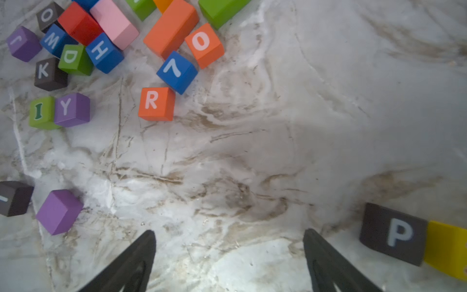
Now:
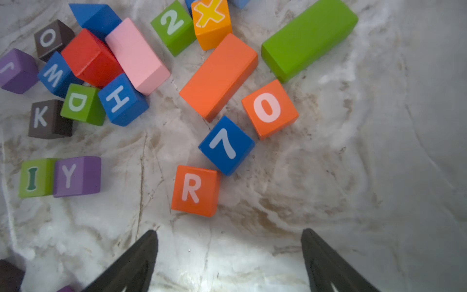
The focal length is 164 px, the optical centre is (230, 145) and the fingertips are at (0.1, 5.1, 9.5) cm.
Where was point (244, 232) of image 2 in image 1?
[191, 131]
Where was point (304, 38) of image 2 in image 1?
out of view
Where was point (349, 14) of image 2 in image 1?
out of view
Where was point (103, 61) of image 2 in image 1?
[89, 24]
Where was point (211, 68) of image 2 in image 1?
[164, 20]
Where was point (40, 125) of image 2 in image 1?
[43, 76]
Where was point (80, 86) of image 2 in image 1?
[72, 45]
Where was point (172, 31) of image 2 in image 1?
[137, 0]
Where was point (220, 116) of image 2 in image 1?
[172, 53]
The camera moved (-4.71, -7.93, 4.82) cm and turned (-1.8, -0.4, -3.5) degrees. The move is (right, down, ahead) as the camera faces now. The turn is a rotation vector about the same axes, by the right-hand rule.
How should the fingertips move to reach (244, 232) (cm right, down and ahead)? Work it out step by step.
Match in image 1: (191, 131)
Lens distortion: small
Without the rotation = (191, 131) rotated by (1.8, 0.4, 3.5) degrees = (193, 123)
Parallax in y = 123 - 232 = -109 px
Pixels from centre = 123 - 145 = -22 px
Depth = (focal length · move down - pixels from centre · move ahead) / parallax = (164 · (-7.93) - (-22) · 4.82) / (-109) = (-1300.52 - (-106.04)) / (-109) = -1194.48 / (-109) = 11.0 cm
Right of the camera ≈ 0.9 cm
Down from the camera ≈ 5.4 cm
From the fingertips = (right, down, depth) - fingertips = (0.9, 5.4, 11.0) - (0.1, 5.1, 9.5) = (0.8, 0.3, 1.5) cm
Would closing now pinch that exact spot? maybe
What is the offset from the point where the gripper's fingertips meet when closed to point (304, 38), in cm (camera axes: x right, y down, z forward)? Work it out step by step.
Match in image 1: out of view, so can't triangulate
Depth ≈ 11.4 cm
Right of the camera ≈ 5.2 cm
Down from the camera ≈ -6.9 cm
From the fingertips = (right, down, depth) - fingertips = (5.2, -6.9, 11.4) - (0.1, 5.1, 9.5) = (5.1, -12.0, 1.9) cm
Would closing now pinch that exact spot? no
